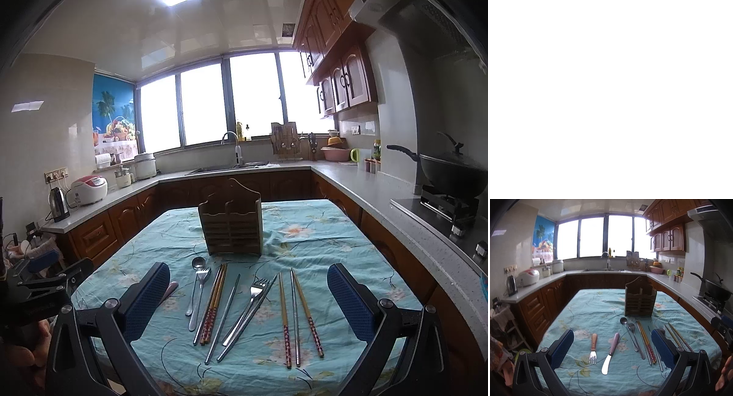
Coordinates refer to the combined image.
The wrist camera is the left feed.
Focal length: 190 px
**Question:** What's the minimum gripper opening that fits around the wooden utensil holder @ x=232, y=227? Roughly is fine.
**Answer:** 14 centimetres

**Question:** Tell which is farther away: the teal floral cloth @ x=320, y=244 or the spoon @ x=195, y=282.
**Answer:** the teal floral cloth

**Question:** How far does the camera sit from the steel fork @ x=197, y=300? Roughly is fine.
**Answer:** 30 centimetres

